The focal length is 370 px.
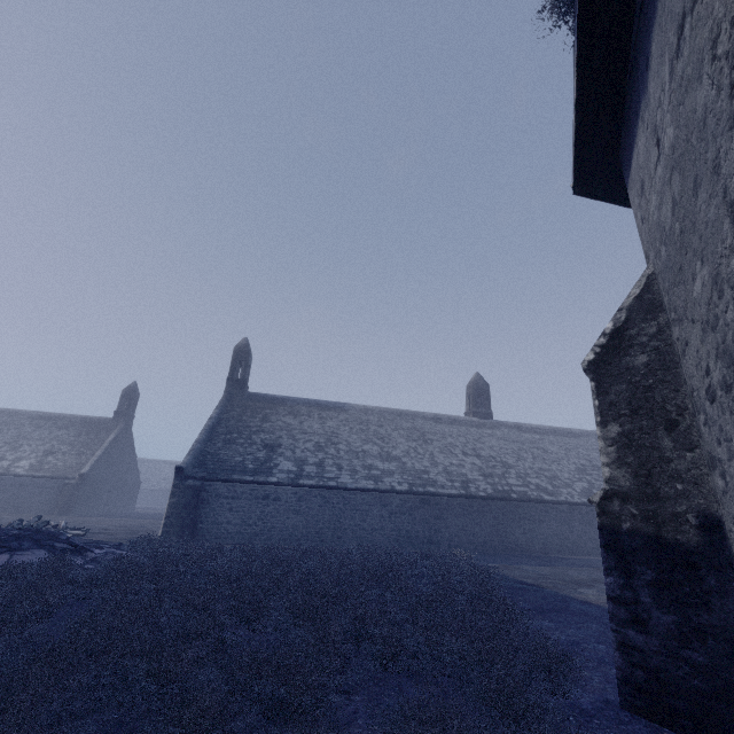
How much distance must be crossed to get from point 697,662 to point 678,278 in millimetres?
3920

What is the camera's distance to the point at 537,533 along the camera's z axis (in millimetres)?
20672

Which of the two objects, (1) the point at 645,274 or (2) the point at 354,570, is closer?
(1) the point at 645,274

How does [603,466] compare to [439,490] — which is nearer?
[603,466]

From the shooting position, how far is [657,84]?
3.79 meters

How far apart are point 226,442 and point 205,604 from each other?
50.3 ft

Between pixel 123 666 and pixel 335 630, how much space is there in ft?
7.35

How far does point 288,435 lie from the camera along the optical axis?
73.0 ft

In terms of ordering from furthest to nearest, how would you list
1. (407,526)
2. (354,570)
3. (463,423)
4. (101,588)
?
(463,423), (407,526), (354,570), (101,588)

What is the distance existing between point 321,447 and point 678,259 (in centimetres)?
1972

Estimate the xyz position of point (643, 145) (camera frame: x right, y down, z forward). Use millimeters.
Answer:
(3408, -2731, 4516)

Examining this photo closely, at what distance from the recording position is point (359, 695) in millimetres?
4055

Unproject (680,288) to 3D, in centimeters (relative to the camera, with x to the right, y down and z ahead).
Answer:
(338, -85, 396)

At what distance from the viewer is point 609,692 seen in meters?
4.14

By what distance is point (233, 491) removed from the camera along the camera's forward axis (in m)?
18.0

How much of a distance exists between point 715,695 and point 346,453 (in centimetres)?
1885

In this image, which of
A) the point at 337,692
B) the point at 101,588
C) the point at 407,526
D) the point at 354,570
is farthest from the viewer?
the point at 407,526

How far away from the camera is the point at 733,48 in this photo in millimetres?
2402

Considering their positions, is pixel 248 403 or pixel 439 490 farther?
pixel 248 403

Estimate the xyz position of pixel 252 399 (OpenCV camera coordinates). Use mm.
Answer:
(-7856, 2250, 25266)

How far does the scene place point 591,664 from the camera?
17.4ft

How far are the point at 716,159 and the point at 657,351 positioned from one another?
2.44 meters

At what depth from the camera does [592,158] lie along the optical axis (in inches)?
227
